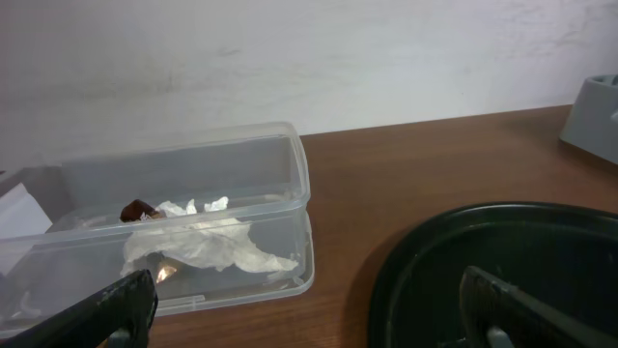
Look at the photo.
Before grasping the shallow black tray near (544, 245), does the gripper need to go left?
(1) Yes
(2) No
2
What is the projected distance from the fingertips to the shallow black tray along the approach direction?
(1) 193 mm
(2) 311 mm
1
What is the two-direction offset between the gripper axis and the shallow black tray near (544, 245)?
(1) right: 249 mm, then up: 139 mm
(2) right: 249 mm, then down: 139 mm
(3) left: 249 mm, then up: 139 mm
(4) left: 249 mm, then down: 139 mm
2
